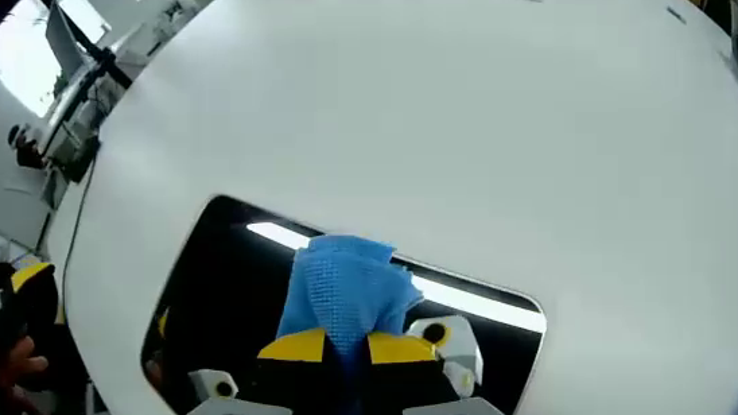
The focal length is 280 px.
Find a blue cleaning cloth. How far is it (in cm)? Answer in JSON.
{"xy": [348, 291], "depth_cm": 10.4}
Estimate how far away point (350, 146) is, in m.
0.183
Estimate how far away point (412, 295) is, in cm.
11.6
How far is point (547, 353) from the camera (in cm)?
9.3
